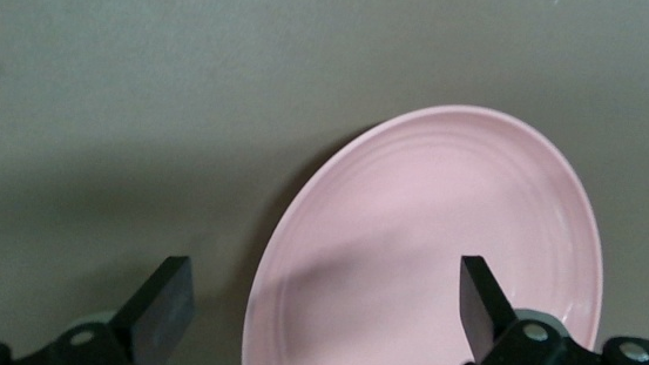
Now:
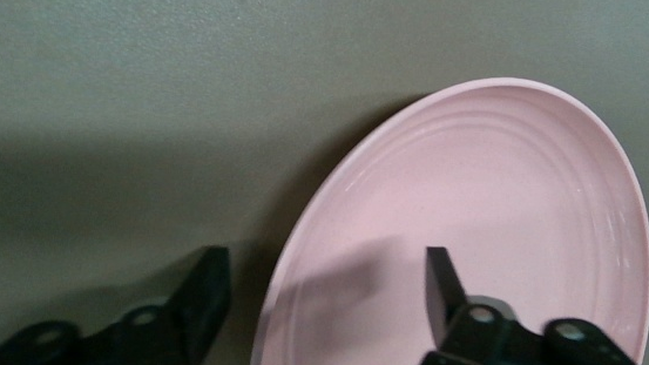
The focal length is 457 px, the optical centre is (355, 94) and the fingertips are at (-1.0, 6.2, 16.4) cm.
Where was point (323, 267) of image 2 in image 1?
[305, 266]
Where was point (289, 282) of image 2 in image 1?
[273, 281]
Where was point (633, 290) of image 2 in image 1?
[585, 271]
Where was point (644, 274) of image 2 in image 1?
[593, 255]
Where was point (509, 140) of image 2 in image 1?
[457, 152]
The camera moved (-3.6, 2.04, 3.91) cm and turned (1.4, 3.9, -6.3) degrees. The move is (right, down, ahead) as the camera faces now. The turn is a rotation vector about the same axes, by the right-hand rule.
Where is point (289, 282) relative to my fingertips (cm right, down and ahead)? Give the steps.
In image 1: (273, 281)
Lens distortion: small
With the camera's turn undone = (273, 281) rotated by (-1.4, -3.9, 6.3) degrees = (218, 285)
Disparity in x = 218 - 289 = -71 px
Pixels from centre = 218 - 355 = -137 px
Depth = (focal length * move right - pixels from centre * move ahead) / disparity = (457 * (-3.6) - (-137) * 3.91) / (-71) = (-1645.2 - (-535.67)) / (-71) = -1109.53 / (-71) = 15.6 cm
Right of the camera = (x - centre x) * depth / focal length = (289 - 355) * 15.6 / 457 = -2.3 cm
Down from the camera = (y - centre y) * depth / focal length = (282 - 94) * 15.6 / 457 = 6.4 cm
From the fingertips = (right, down, depth) - fingertips = (-2.3, 6.4, 15.6) - (-1.0, 6.2, 16.4) = (-1.3, 0.2, -0.8) cm
Would the fingertips close on that exact spot? yes
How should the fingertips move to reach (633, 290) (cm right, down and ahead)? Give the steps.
In image 1: (585, 271)
Lens distortion: small
With the camera's turn undone = (585, 271) rotated by (-1.4, -3.9, 6.3) degrees = (529, 301)
Disparity in x = 529 - 633 = -104 px
Pixels from centre = 529 - 355 = 174 px
Depth = (focal length * move right - pixels from centre * move ahead) / disparity = (457 * (-3.6) - 174 * 3.91) / (-104) = (-1645.2 - 680.34) / (-104) = -2325.54 / (-104) = 22.4 cm
Right of the camera ≈ 13.8 cm
Down from the camera ≈ 9.8 cm
From the fingertips = (right, down, depth) - fingertips = (13.8, 9.8, 22.4) - (-1.0, 6.2, 16.4) = (14.8, 3.6, 6.0) cm
Would the fingertips close on that exact spot? no
